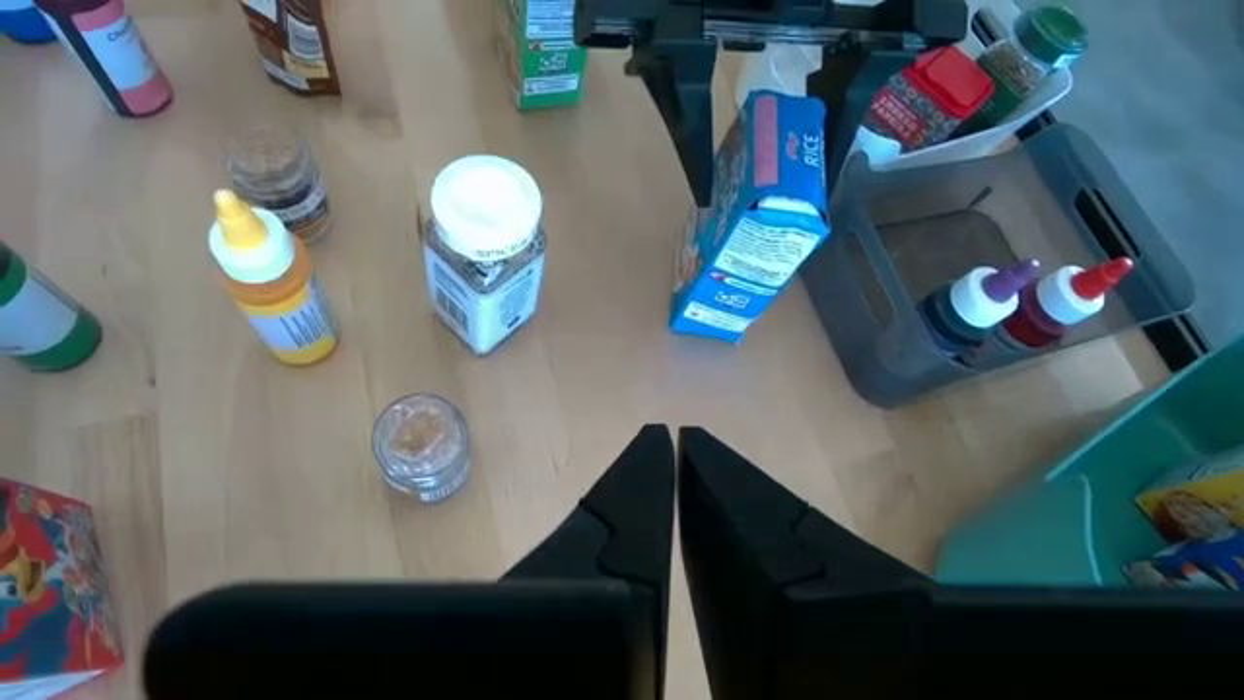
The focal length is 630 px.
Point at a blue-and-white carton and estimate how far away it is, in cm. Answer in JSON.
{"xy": [759, 232], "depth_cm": 28.0}
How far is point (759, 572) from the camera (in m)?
0.065
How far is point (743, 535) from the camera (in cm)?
6.9
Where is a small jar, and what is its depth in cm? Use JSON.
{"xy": [275, 174], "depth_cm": 29.9}
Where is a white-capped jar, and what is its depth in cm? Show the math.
Pixel: (481, 232)
Edge pixels: (424, 255), (543, 255)
Size in pixels = 543 - 424 = 119 px
True size ≈ 5.2 cm
Depth = focal length × true size / size in pixels = 630 × 5.2 / 119 = 27.5 cm
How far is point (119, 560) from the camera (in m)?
0.270
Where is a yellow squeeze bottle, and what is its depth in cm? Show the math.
Pixel: (261, 255)
Edge pixels: (230, 295), (308, 256)
Size in pixels = √((308 - 230)² + (295 - 256)²) = 87 px
True size ≈ 3.4 cm
Depth = focal length × true size / size in pixels = 630 × 3.4 / 87 = 24.6 cm
